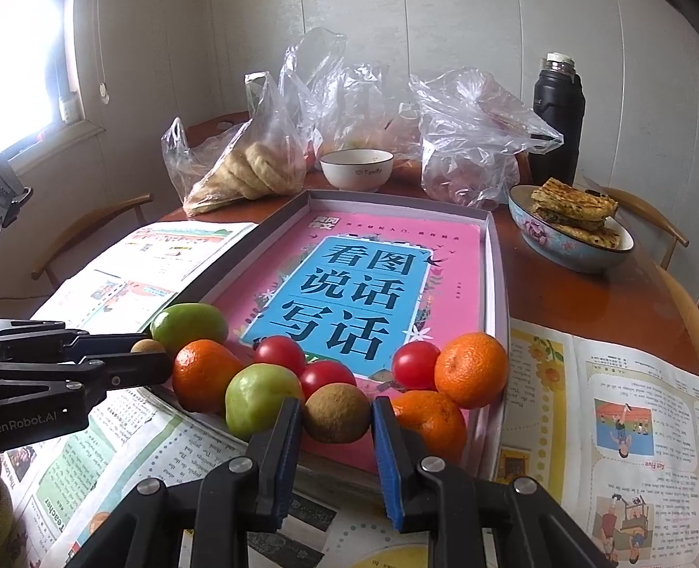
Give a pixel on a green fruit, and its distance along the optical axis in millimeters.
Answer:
(261, 397), 119 millimeters

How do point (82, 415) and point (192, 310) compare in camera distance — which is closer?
point (82, 415)

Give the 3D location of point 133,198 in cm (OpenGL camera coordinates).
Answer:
(-80.1, 35.5, -92.5)

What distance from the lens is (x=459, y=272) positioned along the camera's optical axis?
0.883ft

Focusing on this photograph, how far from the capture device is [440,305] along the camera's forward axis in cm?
23.3

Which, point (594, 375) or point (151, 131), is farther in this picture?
point (151, 131)

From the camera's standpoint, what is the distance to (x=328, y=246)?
317 millimetres

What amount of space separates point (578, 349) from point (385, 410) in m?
0.201

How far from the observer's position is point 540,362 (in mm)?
194

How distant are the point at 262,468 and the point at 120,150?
4.044ft

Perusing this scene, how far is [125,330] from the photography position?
0.792ft

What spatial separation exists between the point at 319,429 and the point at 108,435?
6.79 inches

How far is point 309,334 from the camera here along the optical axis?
0.214m

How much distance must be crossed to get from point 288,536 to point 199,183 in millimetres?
507

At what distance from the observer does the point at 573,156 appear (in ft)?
1.396

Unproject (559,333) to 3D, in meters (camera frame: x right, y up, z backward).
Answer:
(0.179, -0.035, -0.216)

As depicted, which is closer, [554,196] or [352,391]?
[352,391]

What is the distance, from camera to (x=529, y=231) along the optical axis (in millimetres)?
308

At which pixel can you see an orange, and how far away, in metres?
(434,422), 0.116 metres
